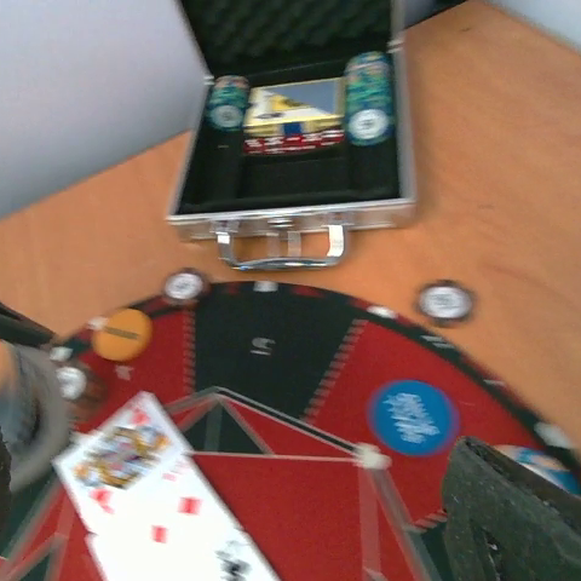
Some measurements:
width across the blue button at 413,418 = 5.1 centimetres
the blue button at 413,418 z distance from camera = 30.0 centimetres
